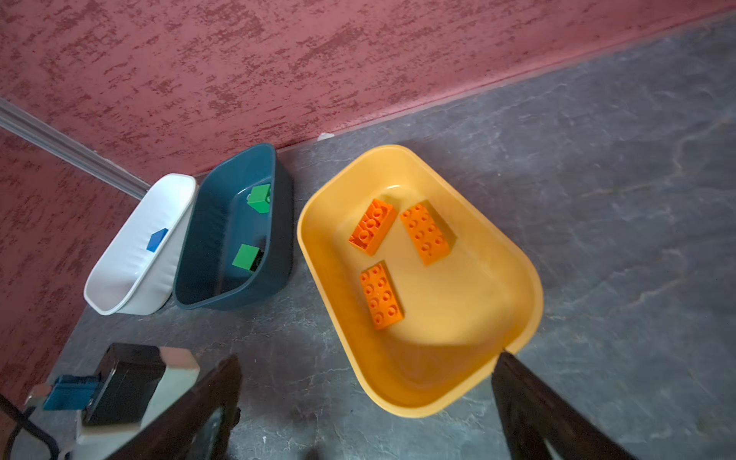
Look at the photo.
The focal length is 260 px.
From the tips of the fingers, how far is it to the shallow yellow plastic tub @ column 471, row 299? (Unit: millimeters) 198mm
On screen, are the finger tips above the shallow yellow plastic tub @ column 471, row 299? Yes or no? no
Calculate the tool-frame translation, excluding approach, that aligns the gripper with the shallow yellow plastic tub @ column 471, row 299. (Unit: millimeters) right 111mm, down 93mm
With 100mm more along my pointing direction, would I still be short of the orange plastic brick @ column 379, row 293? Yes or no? yes
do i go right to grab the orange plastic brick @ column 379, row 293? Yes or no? yes
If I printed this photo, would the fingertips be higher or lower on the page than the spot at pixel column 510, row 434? higher
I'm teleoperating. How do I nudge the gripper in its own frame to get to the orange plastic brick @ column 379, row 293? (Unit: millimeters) right 21mm, down 108mm, forward 164mm
